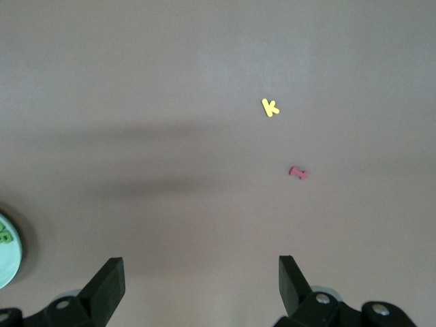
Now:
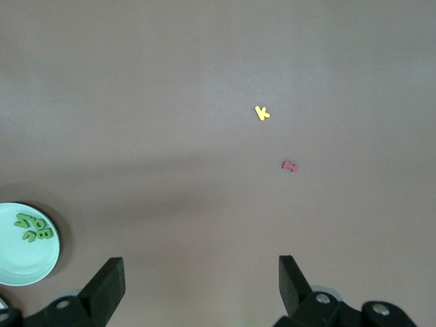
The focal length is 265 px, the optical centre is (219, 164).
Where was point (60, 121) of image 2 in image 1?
[20, 104]
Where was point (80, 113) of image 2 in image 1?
[45, 95]
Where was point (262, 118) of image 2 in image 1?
[270, 114]
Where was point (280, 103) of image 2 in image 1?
[293, 97]
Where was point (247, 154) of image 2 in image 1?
[249, 157]
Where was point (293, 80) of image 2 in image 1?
[312, 68]
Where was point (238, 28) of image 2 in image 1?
out of view
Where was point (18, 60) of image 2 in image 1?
out of view
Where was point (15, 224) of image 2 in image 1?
out of view
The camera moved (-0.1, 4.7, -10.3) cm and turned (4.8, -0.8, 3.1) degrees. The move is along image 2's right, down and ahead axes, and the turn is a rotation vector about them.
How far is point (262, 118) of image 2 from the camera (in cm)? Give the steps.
Match in image 1: (270, 114)
Lens distortion: small
Corrected for the turn = (270, 114) rotated by (-4.8, 0.8, -3.1) degrees = (271, 134)
Shift in y = 134 - 118 = 16 px
Pixels from centre = 134 - 164 = -30 px
Depth = (focal length * move down - pixels from centre * move ahead) / shift = (265 * 4.7 - (-30) * (-10.3)) / 16 = (1245.5 - 309) / 16 = 936.5 / 16 = 58.5 cm
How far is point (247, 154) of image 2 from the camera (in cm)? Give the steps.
Match in image 1: (249, 157)
Lens distortion: small
Corrected for the turn = (249, 157) rotated by (-4.8, 0.8, -3.1) degrees = (253, 177)
Shift in y = 177 - 154 = 23 px
Pixels from centre = 177 - 164 = 13 px
Depth = (focal length * move down - pixels from centre * move ahead) / shift = (265 * 4.7 - 13 * (-10.3)) / 23 = (1245.5 - (-133.9)) / 23 = 1379.4 / 23 = 60.0 cm
